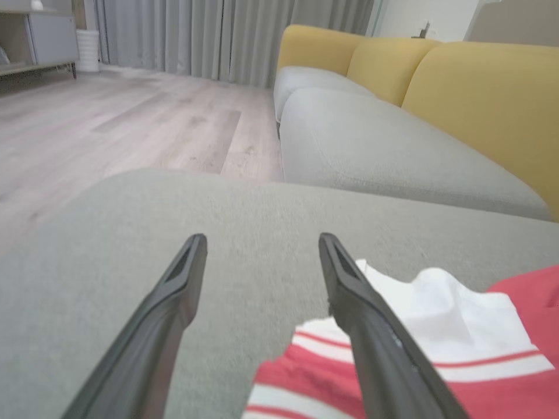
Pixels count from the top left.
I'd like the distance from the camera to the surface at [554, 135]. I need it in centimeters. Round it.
74 cm
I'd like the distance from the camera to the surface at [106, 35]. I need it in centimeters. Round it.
309 cm
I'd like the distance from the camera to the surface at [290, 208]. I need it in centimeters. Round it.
35 cm
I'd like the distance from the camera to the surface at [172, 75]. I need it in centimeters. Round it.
314 cm
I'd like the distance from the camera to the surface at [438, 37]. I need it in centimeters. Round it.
187 cm
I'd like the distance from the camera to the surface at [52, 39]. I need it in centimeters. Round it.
197 cm
